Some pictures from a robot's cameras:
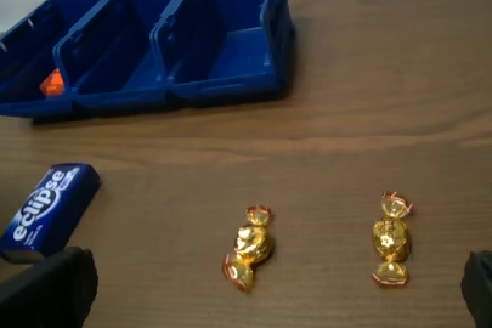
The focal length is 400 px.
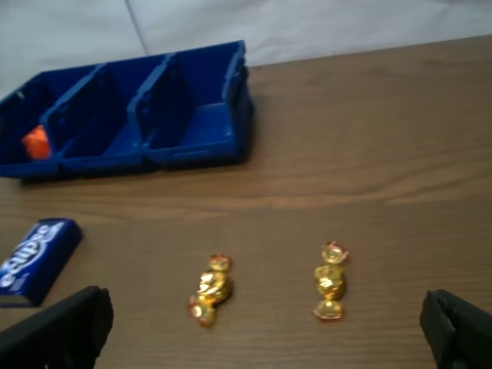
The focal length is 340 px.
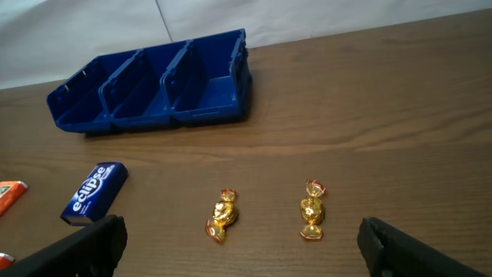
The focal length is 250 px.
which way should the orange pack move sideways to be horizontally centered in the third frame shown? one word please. right
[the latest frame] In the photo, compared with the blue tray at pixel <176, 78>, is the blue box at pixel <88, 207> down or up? down
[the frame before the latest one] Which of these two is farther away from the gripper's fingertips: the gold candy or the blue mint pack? the blue mint pack
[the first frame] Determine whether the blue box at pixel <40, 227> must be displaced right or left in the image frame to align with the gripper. right
